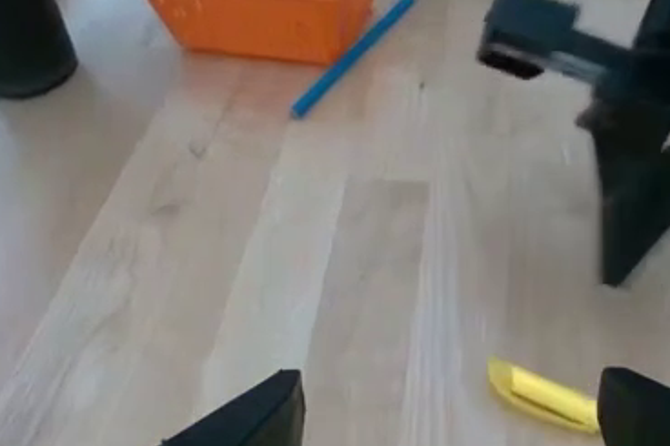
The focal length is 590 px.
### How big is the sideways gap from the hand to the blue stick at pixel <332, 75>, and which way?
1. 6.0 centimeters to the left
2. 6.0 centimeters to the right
1.

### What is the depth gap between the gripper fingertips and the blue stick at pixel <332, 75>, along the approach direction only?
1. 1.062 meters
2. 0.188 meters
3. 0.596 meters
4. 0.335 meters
4.

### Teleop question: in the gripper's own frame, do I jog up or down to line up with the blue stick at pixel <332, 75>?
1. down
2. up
2.

